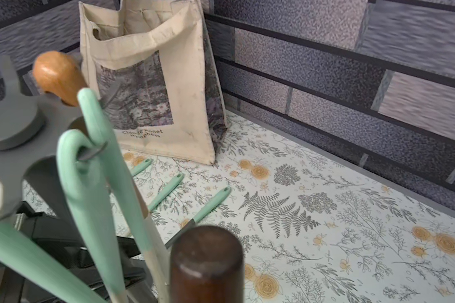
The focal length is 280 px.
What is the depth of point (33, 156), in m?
0.117
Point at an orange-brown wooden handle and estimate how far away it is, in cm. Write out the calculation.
Pixel: (59, 78)
Edges: (50, 92), (71, 57)
Span in the image = √((71 − 50)² + (92 − 57)²) = 41 px
True span ≈ 1.8 cm
Depth = focal length × true span ÷ span in the image = 280 × 1.8 ÷ 41 = 12.3 cm
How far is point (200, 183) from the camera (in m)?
0.642
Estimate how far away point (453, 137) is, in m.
0.502
